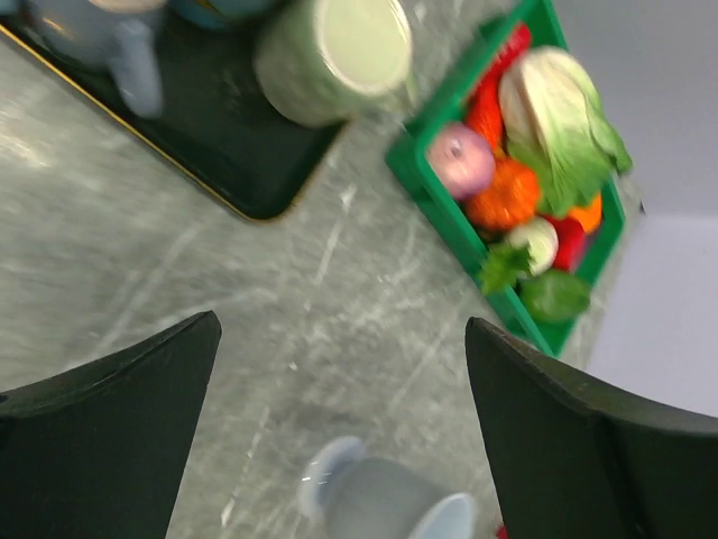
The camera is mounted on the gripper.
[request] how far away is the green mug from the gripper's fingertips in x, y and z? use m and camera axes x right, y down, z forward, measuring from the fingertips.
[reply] (-0.009, -0.148, 0.117)
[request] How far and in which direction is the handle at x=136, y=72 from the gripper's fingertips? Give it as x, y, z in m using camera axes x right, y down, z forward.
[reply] (-0.112, -0.124, 0.082)
